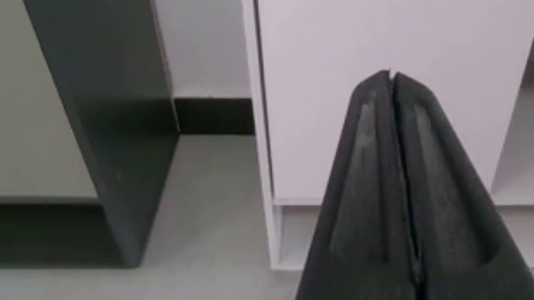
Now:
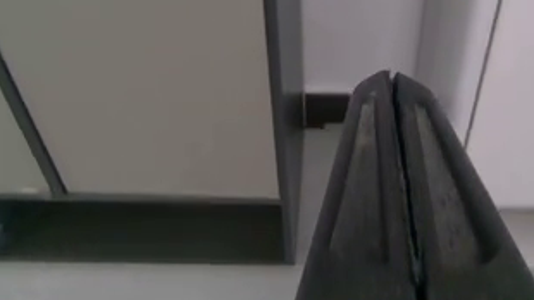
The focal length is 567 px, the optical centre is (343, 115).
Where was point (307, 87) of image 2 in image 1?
[176, 91]
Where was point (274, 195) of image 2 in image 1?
[91, 194]
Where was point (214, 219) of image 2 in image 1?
[58, 223]
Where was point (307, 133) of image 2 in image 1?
[181, 137]
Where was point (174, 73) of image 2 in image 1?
out of view
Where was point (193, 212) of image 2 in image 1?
[39, 216]
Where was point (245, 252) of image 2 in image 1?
[83, 255]
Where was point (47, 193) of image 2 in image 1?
out of view
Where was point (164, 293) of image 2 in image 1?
out of view
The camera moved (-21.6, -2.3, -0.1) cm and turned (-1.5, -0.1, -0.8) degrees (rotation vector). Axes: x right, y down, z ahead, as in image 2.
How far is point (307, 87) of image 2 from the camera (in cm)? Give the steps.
Match in image 1: (176, 91)
Lens distortion: small
Without the rotation = (176, 91) rotated by (1.5, 0.1, 0.8) degrees = (177, 74)
Shift in x = 177 - 307 = -130 px
Pixels from centre = 177 - 343 = -166 px
Depth = (focal length × move right - pixels from centre × move ahead) / shift = (567 × (-21.6) - (-166) × (-0.1)) / (-130) = (-12247.2 - 16.6) / (-130) = -12263.8 / (-130) = 94.3 cm
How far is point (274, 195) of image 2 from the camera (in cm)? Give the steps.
Match in image 1: (91, 194)
Lens distortion: small
Without the rotation = (91, 194) rotated by (1.5, 0.1, 0.8) degrees = (92, 175)
Shift in x = 92 - 274 = -182 px
Pixels from centre = 92 - 343 = -251 px
Depth = (focal length × move right - pixels from centre × move ahead) / shift = (567 × (-21.6) - (-251) × (-0.1)) / (-182) = (-12247.2 - 25.1) / (-182) = -12272.3 / (-182) = 67.4 cm
